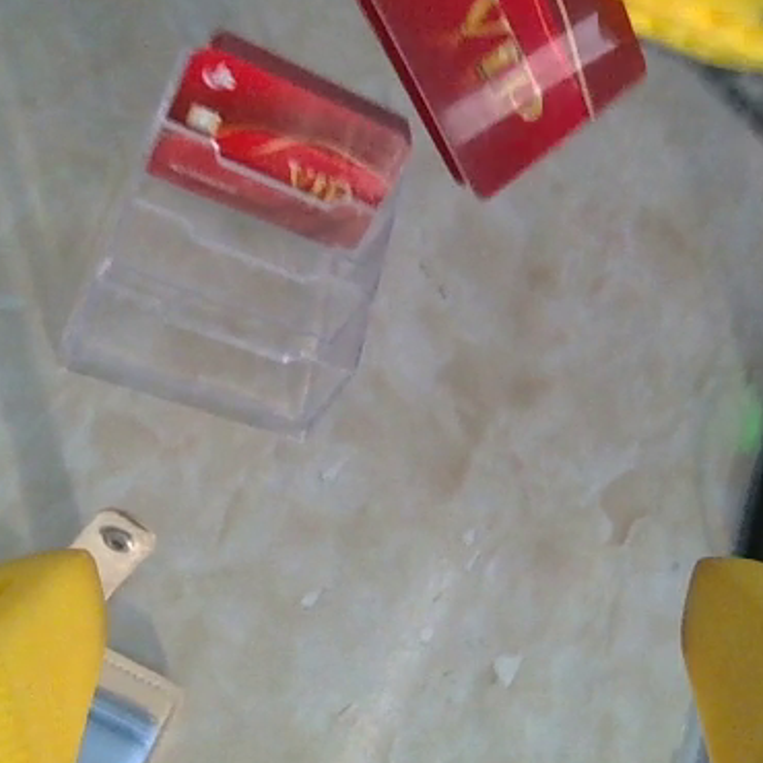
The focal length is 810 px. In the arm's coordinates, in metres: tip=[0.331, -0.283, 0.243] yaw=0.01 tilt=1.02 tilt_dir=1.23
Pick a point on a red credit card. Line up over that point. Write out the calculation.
Red credit card: at (264, 139)
Where the gripper would land: (60, 673)
Offset right in the image ~ 0.031 m
Offset up in the image ~ 0.189 m
Image right, in the arm's axes = (cos(yaw), sin(yaw)) = (cos(0.01), sin(0.01)) = (1.000, 0.010)
Image up, in the arm's axes = (-sin(yaw), cos(yaw)) = (-0.010, 1.000)
Move = offset right * image right + offset up * image up = 0.031 * (1.000, 0.010) + 0.189 * (-0.010, 1.000) = (0.029, 0.189) m
New position = tip + move = (0.331, -0.283) + (0.029, 0.189) = (0.360, -0.094) m
Length of the move = sqrt(0.029**2 + 0.189**2) = 0.191 m
Lined up to begin with (within 0.02 m)? 0.191 >= 0.02, so no
